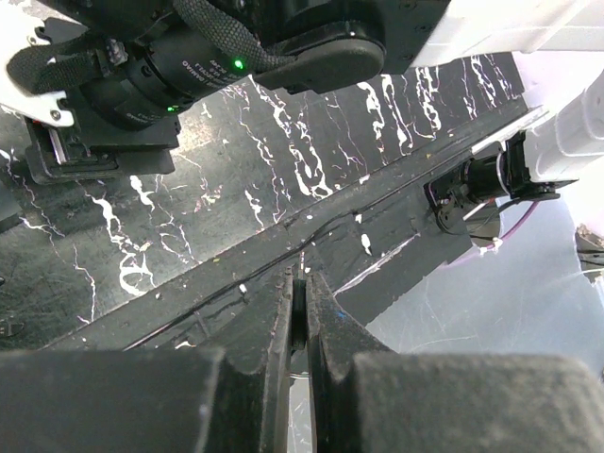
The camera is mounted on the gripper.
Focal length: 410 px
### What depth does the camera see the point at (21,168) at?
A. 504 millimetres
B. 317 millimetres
B

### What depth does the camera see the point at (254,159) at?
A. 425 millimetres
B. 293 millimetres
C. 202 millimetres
A

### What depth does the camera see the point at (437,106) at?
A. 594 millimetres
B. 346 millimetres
A

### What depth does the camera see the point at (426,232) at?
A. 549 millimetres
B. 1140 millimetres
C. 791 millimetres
A

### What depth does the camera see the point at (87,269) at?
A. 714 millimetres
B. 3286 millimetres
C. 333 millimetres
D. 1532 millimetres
C

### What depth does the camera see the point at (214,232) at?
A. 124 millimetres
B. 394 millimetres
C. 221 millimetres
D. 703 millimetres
B

